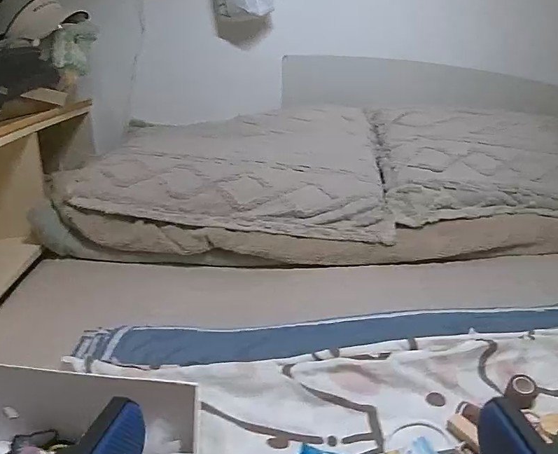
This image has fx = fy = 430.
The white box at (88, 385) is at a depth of 372 millimeters.
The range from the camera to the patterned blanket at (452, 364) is 501 millimeters.
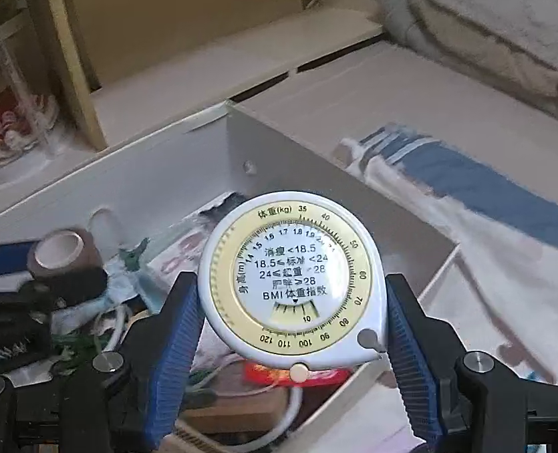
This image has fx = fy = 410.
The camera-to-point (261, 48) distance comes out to 736 millimeters.
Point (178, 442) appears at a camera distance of 201 millimeters.
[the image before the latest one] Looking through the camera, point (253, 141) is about 989 millimeters away.
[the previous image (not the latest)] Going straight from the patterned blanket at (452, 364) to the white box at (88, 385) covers 433 millimeters.
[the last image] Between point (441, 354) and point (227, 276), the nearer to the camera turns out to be point (441, 354).
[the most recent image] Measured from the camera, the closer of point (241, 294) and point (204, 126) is point (241, 294).
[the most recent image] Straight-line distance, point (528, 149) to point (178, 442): 567 millimeters.
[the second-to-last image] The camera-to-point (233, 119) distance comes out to 1096 millimeters.
